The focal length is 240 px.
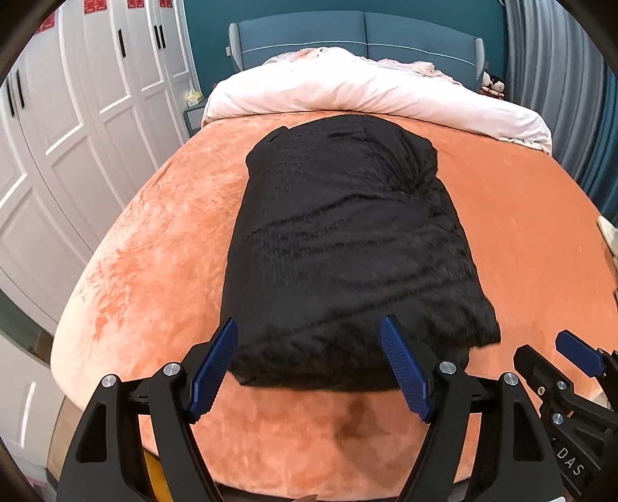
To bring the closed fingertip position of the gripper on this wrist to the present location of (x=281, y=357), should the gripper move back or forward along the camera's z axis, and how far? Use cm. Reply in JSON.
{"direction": "forward", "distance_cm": 3.6}

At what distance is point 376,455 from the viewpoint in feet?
0.570

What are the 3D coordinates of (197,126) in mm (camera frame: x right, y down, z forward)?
(-897, -1052, 1533)

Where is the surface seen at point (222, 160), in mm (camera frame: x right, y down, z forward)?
(-245, -277, 598)

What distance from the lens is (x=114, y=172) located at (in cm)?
92.4

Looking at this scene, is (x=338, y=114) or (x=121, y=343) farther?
(x=338, y=114)

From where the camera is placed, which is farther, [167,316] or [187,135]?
[187,135]

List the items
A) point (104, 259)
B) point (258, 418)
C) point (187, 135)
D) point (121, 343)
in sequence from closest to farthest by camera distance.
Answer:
point (258, 418) < point (121, 343) < point (104, 259) < point (187, 135)

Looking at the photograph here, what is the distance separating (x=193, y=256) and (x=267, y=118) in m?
0.734

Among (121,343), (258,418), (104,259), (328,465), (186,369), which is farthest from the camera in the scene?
(104,259)

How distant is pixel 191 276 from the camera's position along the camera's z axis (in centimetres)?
33.8

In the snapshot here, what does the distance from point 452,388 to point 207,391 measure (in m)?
0.082

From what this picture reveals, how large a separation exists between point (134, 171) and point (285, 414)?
152.5cm

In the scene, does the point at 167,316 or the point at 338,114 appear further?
the point at 338,114

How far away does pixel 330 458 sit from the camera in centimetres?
17.7

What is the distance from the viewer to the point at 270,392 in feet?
0.741

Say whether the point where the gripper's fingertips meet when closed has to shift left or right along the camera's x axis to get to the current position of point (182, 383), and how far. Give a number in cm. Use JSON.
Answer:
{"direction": "left", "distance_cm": 4.4}

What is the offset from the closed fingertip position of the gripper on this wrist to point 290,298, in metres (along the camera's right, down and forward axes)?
(-0.015, -0.005, 0.049)

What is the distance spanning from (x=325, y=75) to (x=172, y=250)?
862mm

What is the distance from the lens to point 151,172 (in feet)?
4.080

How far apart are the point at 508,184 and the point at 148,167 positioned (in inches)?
70.89

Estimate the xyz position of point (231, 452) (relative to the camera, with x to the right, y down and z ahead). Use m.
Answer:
(-0.084, 0.204, 0.181)

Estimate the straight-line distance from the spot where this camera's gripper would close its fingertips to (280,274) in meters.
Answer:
0.073

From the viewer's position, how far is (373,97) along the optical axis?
74.9cm

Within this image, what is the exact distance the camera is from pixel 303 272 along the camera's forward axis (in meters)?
0.192

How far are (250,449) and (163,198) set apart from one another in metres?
0.556

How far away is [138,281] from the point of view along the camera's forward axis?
13.18 inches
